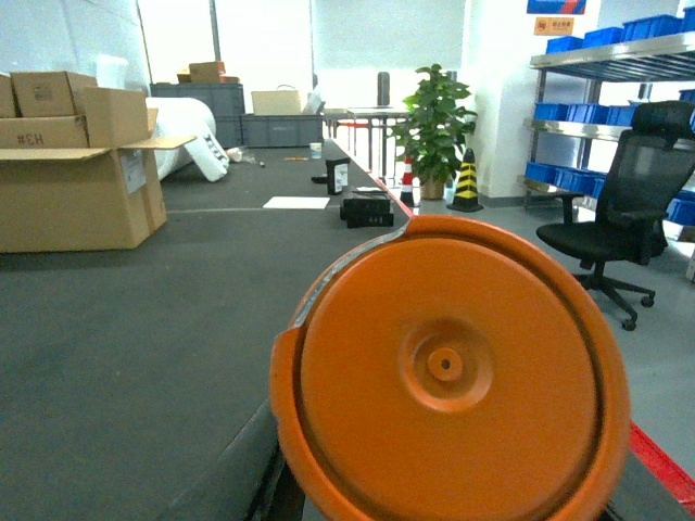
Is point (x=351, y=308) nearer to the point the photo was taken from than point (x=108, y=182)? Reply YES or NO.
YES

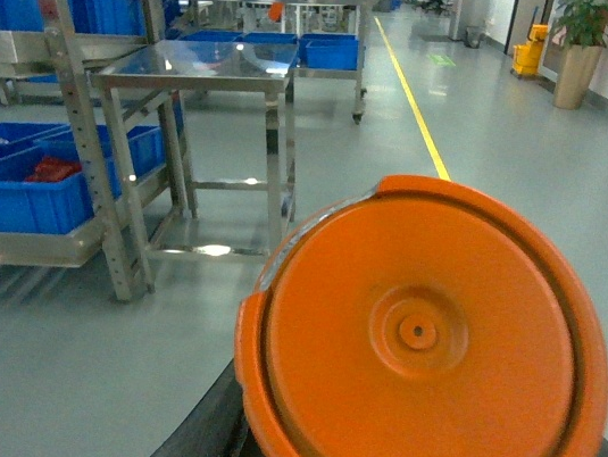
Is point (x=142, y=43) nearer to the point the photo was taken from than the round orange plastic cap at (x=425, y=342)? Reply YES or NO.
NO

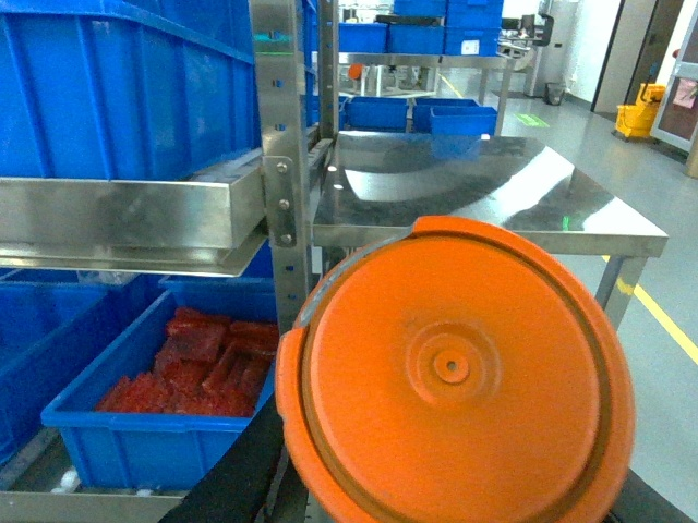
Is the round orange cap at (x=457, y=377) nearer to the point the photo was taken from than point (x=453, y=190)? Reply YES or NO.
YES

